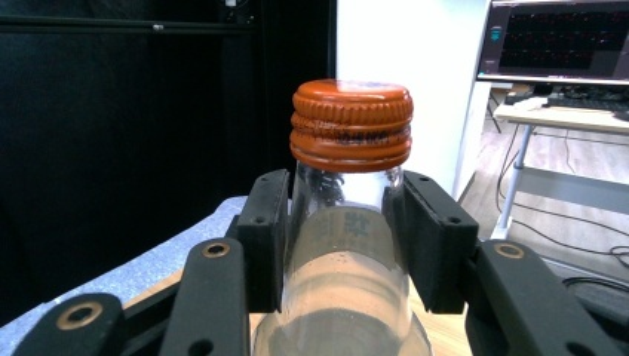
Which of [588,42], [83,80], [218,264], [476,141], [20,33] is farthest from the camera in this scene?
[476,141]

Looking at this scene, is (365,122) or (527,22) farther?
(527,22)

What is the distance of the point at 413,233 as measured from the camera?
9.2 centimetres

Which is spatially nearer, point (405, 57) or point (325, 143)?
point (325, 143)

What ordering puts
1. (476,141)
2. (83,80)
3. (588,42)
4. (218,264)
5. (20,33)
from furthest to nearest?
1. (476,141)
2. (588,42)
3. (83,80)
4. (20,33)
5. (218,264)

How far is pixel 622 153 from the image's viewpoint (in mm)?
2873

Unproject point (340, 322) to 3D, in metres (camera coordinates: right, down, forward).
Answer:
(0.007, 0.036, 0.080)

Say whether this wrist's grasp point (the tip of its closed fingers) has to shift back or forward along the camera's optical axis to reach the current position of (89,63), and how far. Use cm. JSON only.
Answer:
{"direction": "forward", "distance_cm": 91.3}

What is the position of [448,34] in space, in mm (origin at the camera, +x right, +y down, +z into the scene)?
(644, -684, 1520)

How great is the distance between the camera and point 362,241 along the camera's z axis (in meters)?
0.082

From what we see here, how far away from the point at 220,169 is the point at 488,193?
1824mm

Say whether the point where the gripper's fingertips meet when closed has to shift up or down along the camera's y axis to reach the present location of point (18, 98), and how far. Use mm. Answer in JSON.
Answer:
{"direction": "up", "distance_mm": 237}

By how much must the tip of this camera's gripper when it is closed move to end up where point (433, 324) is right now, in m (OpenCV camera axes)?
(0.172, 0.210, 0.368)

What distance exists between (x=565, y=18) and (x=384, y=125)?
180.4 centimetres

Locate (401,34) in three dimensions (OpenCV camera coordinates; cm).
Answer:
(44.3, -72.4, 161.2)

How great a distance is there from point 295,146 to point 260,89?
154.0 cm

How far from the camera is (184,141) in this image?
4.587ft

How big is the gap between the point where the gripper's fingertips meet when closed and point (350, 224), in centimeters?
3.1

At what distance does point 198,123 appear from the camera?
143.2 cm

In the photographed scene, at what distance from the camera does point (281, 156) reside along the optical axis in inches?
65.87

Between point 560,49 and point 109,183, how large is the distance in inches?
76.44

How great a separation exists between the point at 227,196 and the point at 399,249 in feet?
5.523

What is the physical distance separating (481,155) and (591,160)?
2.757ft

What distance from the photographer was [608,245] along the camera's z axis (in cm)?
168.9

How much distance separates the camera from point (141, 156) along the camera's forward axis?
1.247 m

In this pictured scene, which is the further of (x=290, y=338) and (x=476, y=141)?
(x=476, y=141)

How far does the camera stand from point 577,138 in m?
3.283
